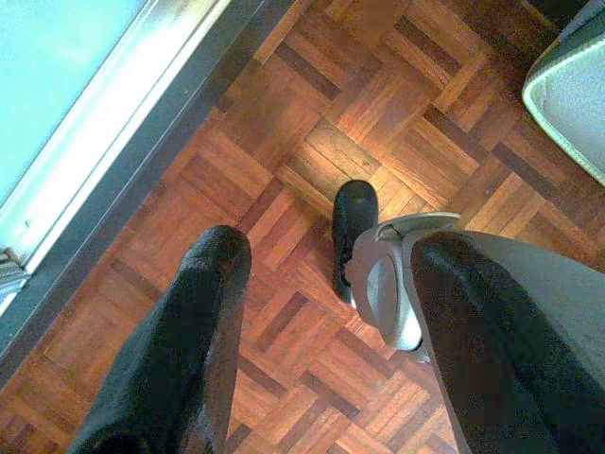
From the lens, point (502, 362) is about 6.3 cm away.
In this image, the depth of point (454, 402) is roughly 8.4 cm.
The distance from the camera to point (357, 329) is 64.4 cm.
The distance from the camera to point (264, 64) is 60.5 cm.
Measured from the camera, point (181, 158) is 61.9 cm away.
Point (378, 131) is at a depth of 61.7 cm.
